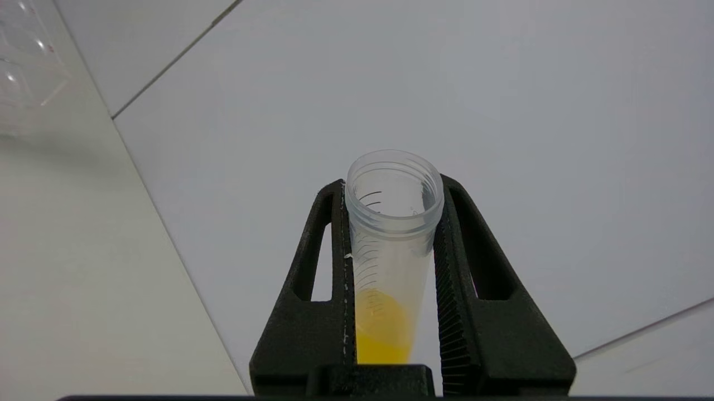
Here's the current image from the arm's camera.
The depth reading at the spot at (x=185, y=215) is 355 millimetres.
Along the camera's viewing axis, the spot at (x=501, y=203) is 268 millimetres out.
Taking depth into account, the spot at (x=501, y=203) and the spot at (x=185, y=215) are 289 millimetres apart.
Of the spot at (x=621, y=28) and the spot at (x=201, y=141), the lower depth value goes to the spot at (x=621, y=28).
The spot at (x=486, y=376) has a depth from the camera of 65 millimetres.
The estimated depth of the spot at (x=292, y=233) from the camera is 321 millimetres.
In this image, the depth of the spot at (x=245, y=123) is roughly 333 millimetres.
